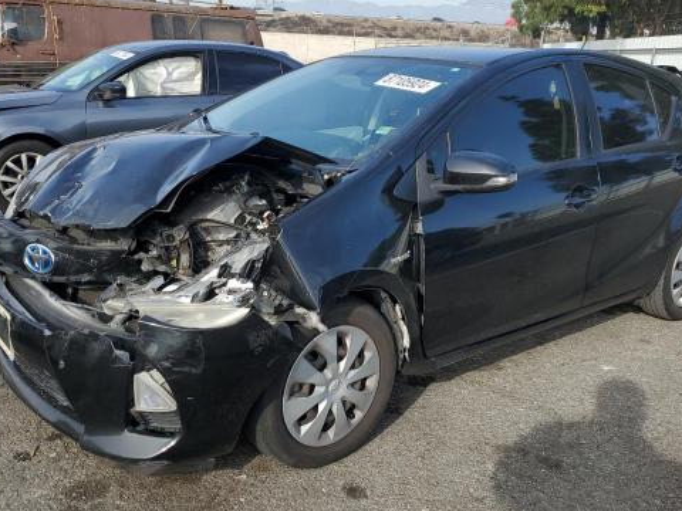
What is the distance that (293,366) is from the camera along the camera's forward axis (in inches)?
110

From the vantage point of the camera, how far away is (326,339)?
9.49 feet

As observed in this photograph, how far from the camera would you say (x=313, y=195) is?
3.01m

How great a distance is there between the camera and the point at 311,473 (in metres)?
3.03

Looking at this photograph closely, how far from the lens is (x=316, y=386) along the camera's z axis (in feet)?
9.60

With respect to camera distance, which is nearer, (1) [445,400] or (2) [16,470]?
(2) [16,470]

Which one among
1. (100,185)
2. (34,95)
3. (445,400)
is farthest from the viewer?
(34,95)

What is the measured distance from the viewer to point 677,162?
453 centimetres

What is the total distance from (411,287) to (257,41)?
10760mm

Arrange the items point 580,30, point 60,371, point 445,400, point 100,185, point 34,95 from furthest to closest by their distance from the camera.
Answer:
point 580,30, point 34,95, point 445,400, point 100,185, point 60,371

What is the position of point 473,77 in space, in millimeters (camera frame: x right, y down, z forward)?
(640, -858, 3553)

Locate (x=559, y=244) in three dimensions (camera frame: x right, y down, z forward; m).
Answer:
(1.12, -0.05, 3.77)

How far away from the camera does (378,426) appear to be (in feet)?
11.2

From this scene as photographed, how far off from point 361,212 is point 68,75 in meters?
5.46

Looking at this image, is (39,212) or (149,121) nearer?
(39,212)

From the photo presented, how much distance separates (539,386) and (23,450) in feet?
8.32

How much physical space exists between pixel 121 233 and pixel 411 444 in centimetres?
155

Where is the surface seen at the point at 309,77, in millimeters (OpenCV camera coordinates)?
(-185, -1031, 4281)

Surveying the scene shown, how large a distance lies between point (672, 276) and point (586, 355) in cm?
94

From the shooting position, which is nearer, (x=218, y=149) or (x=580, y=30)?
(x=218, y=149)

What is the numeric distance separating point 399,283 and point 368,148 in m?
0.64

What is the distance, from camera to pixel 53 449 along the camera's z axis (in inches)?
122

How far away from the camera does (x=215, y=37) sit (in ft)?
41.1
